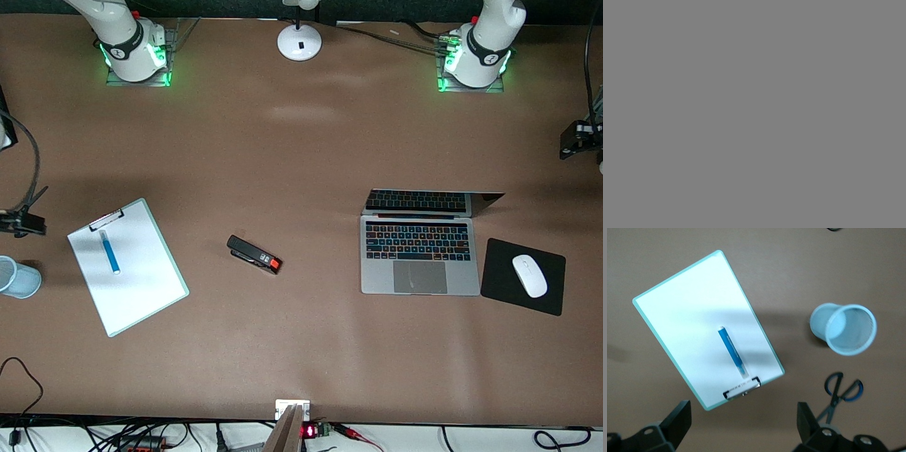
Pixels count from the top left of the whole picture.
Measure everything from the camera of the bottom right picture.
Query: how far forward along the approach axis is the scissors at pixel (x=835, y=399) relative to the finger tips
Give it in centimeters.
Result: Estimated 27.4 cm.
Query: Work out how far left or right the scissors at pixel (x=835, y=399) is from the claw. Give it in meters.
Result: Roughly 0.208 m right.
